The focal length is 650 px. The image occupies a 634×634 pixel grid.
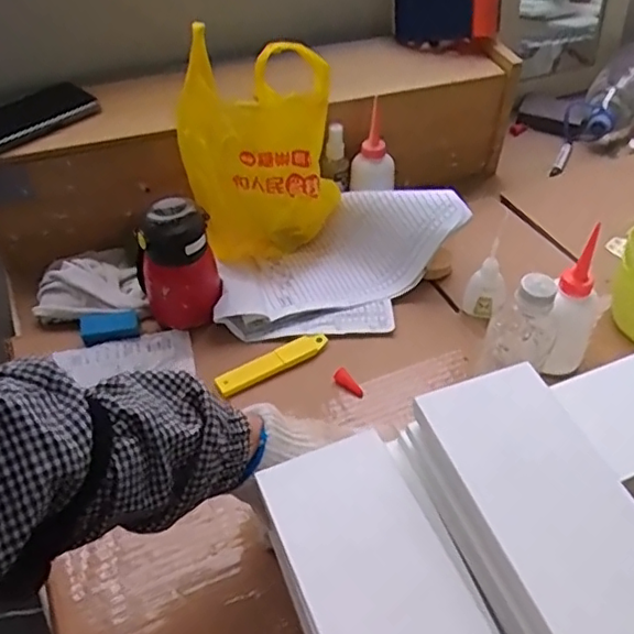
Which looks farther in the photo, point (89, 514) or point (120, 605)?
point (120, 605)

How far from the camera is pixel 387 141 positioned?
83.3 centimetres

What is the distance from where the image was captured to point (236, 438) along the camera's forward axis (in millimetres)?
420

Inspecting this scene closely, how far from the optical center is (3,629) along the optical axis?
1.228 meters

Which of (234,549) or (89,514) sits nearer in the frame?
(89,514)

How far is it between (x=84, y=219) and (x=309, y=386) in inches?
13.82

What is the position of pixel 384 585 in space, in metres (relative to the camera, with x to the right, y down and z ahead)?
(0.045, 0.178, 0.430)

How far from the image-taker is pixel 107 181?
75.8 centimetres

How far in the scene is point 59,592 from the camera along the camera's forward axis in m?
0.497

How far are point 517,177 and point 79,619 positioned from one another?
0.787 metres

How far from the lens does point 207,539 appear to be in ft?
1.802

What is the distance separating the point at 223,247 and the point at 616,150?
630 mm

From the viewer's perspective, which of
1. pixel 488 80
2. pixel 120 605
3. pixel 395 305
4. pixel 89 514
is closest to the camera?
pixel 89 514

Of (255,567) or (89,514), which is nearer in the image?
(89,514)

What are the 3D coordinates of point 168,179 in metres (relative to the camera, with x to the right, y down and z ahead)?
(-0.181, -0.168, 0.792)

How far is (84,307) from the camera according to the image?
71.5 cm

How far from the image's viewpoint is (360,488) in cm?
41.7

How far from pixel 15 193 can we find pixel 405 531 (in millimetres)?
564

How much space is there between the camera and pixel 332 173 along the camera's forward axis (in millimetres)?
816

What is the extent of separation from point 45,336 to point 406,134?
50.6 cm

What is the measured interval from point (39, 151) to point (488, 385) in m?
0.554

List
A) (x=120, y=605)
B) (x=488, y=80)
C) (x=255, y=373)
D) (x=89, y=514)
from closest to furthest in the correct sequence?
(x=89, y=514), (x=120, y=605), (x=255, y=373), (x=488, y=80)

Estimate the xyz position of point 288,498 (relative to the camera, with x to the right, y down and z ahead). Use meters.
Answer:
(-0.017, 0.113, 0.403)
